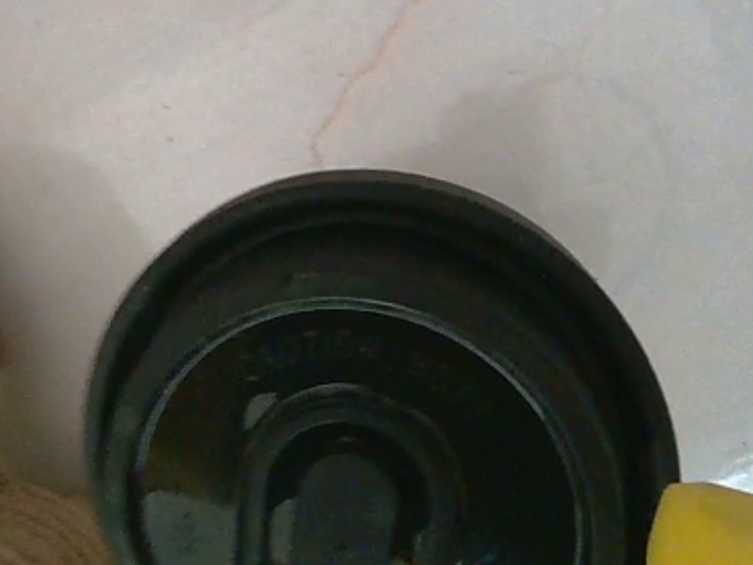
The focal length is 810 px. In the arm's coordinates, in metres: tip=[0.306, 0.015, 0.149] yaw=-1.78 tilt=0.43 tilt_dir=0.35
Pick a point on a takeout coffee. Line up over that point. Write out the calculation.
Takeout coffee: pixel (381, 445)
Spot straight below the gripper: (307, 475)
Gap right in the image ~ 0.010 m
Gap up in the image ~ 0.005 m
Image right, in the arm's axes = (cos(yaw), sin(yaw)) = (cos(-1.78), sin(-1.78)) = (-0.208, -0.978)
Image up, in the arm's axes = (-sin(yaw), cos(yaw)) = (0.978, -0.208)
Move = gap right * image right + gap up * image up = 0.010 * (-0.208, -0.978) + 0.005 * (0.978, -0.208) = (0.003, -0.011) m
Goal = tip + move = (0.306, 0.015) + (0.003, -0.011) = (0.309, 0.004) m
Length of the move = sqrt(0.003**2 + (-0.011)**2) = 0.011 m
Lined up already (within 0.02 m)? 0.011 < 0.02, so yes
